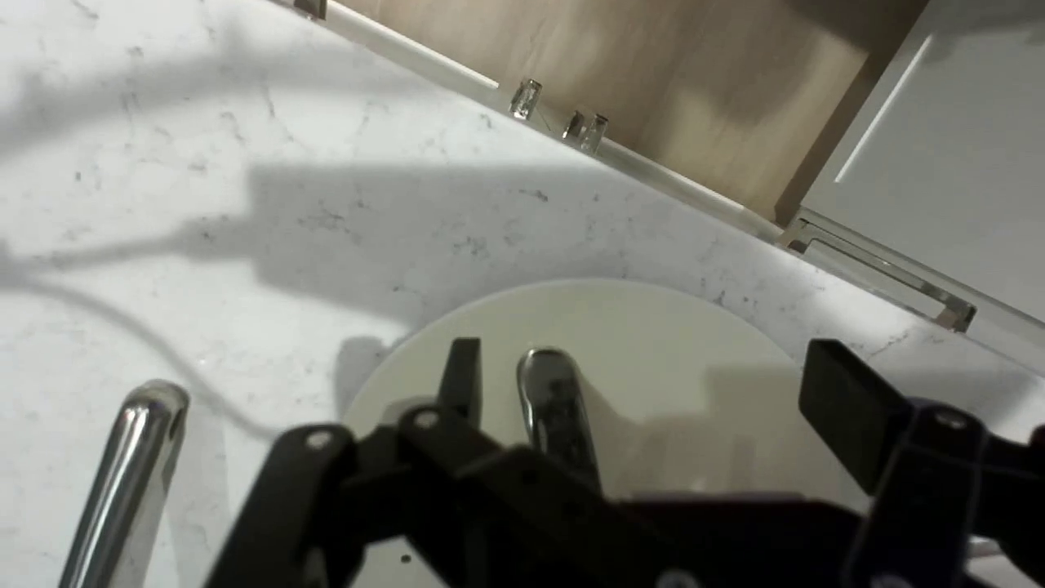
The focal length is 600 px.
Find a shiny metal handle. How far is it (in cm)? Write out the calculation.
Pixel: (549, 382)
Edge pixels: (525, 427), (585, 414)
Size in pixels = √((585 - 525)² + (427 - 414)²) = 61 px
Real size ≈ 2.1 cm
Depth = focal length × real size / size in pixels = 600 × 2.1 / 61 = 20.7 cm
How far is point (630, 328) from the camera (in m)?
0.21
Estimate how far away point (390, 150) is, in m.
0.20
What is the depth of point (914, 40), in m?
1.00
